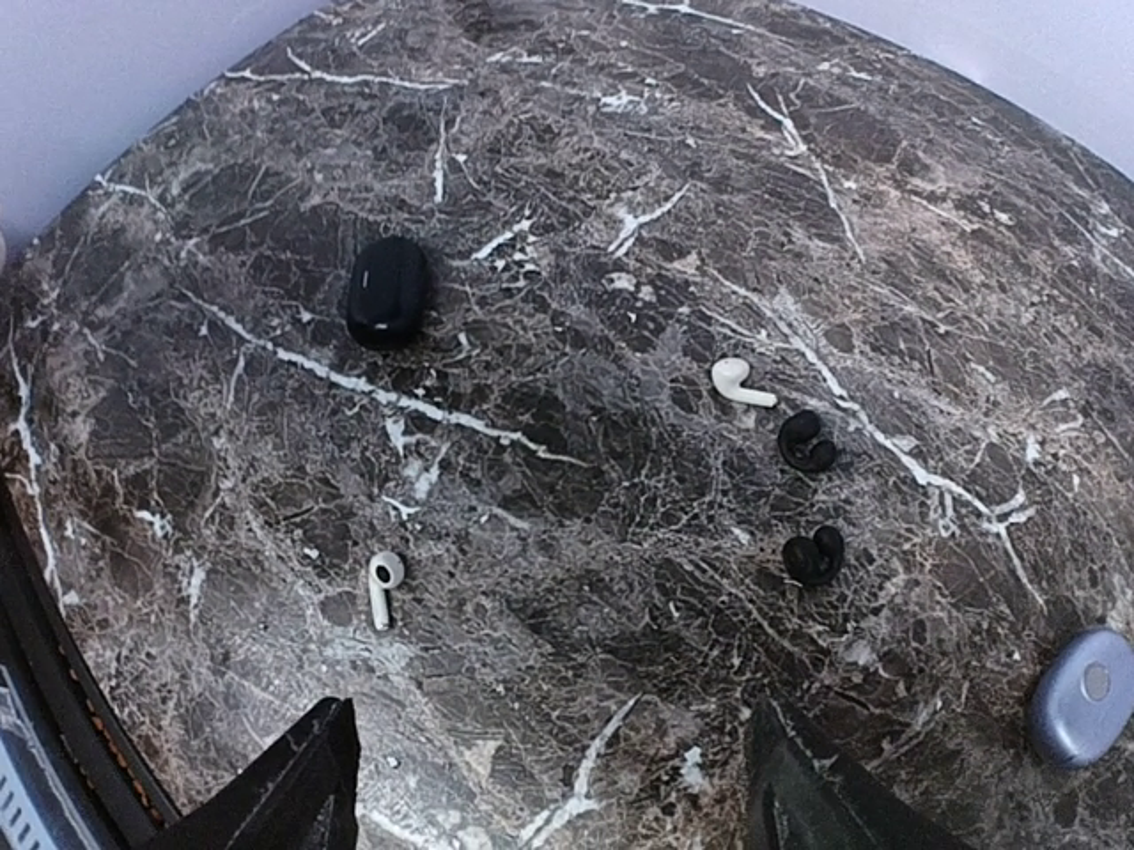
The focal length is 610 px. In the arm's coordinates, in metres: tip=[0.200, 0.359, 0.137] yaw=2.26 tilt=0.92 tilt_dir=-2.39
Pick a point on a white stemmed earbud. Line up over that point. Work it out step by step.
White stemmed earbud: at (387, 567)
Going straight down, the gripper lands at: (583, 722)
Gap right in the image ≈ -0.075 m
Gap up in the image ≈ 0.059 m
Image right, in the arm's axes = (cos(yaw), sin(yaw)) = (cos(2.26), sin(2.26)) = (-0.636, 0.772)
Image up, in the arm's axes = (-sin(yaw), cos(yaw)) = (-0.772, -0.636)
Move = gap right × image right + gap up × image up = -0.075 × (-0.636, 0.772) + 0.059 × (-0.772, -0.636) = (0.002, -0.095) m
New position = tip + move = (0.200, 0.359) + (0.002, -0.095) = (0.202, 0.264) m
Distance to move = √(0.002² + (-0.095)²) = 0.095 m
Lined up already (within 0.02 m)? 0.095 ≥ 0.02, so no
